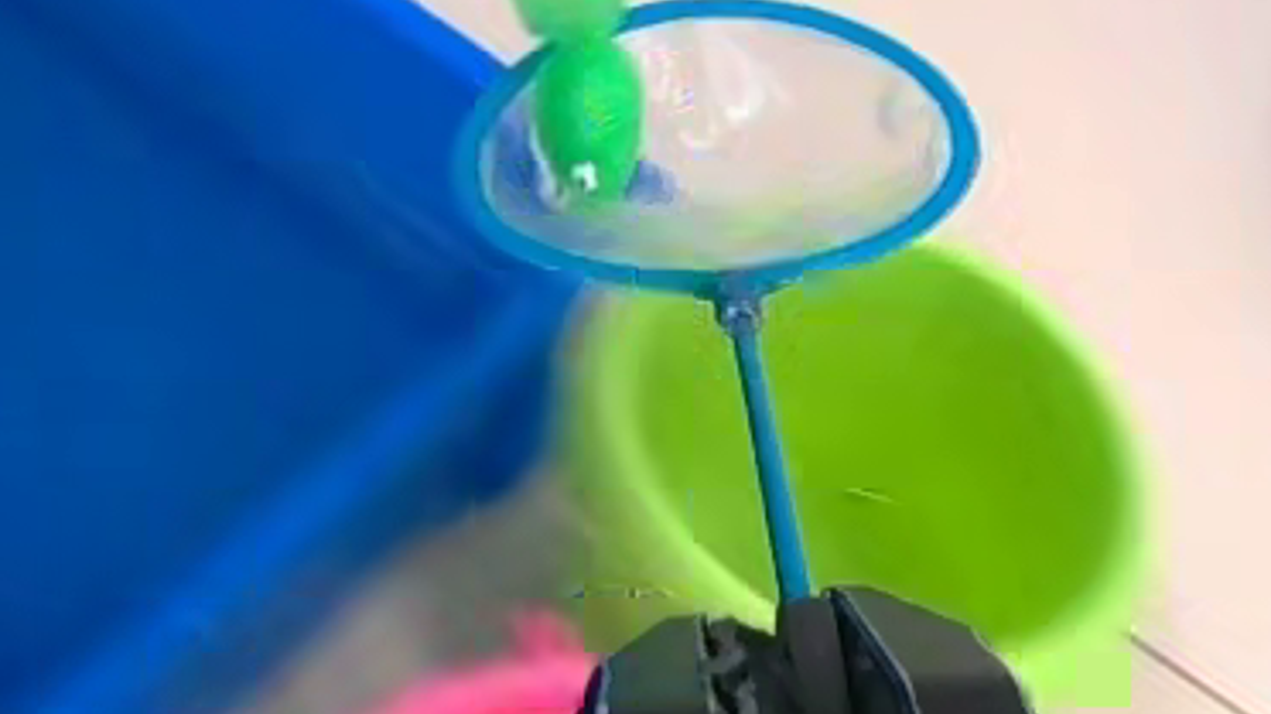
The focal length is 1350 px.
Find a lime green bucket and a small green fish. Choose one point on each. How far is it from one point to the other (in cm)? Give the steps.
Lime green bucket: at (961, 459), depth ≈ 30.5 cm
Small green fish: at (606, 114), depth ≈ 19.3 cm
Offset across the image ≈ 8.5 cm
Depth offset = 30.5 − 19.3 = 11.2 cm
Total distance = √(offset across the image² + depth offset²) = √(8.5² + 11.2²) = 14.1 cm
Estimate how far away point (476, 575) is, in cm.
30.7
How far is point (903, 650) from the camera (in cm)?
7.7
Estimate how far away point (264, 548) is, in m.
0.23
